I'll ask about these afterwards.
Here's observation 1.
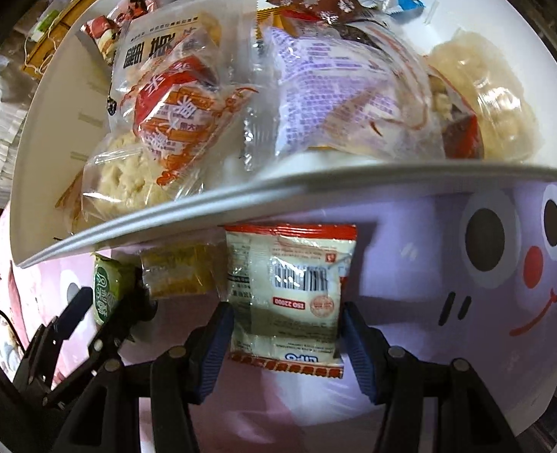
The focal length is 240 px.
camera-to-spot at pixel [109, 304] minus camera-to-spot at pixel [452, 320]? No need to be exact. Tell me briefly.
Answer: 2 centimeters farther.
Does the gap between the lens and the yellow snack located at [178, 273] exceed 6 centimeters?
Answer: Yep.
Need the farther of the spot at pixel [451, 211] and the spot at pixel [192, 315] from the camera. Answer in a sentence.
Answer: The farther one is the spot at pixel [192, 315].
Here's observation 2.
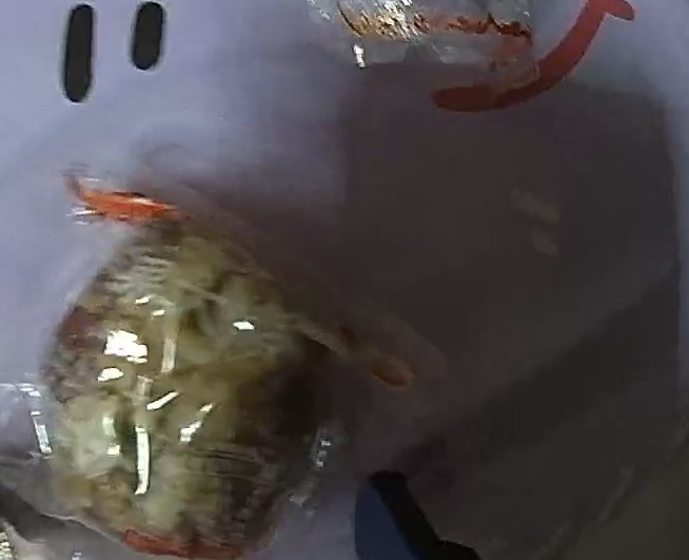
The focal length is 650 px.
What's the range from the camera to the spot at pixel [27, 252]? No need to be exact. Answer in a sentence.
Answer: That's 11 centimeters.
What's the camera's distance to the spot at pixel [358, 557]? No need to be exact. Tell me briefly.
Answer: Estimated at 12 centimeters.
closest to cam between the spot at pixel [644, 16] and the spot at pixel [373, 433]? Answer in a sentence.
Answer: It looks like the spot at pixel [373, 433] is nearer.
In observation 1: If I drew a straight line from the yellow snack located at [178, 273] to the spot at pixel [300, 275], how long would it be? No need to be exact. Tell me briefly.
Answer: 7 centimeters or so.
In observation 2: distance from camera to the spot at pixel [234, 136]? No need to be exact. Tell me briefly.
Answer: Somewhere near 12 centimeters.
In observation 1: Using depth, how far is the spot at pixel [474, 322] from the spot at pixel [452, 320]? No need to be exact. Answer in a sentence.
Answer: It's about 2 centimeters.
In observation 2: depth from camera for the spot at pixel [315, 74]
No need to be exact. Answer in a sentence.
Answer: I'd estimate 13 centimeters.
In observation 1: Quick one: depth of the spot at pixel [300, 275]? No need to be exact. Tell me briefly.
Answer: Close to 10 centimeters.
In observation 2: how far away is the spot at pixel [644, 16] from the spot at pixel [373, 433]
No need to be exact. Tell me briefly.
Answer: 14 centimeters
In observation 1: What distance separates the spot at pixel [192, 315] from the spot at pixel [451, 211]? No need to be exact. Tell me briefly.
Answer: Approximately 17 centimeters.
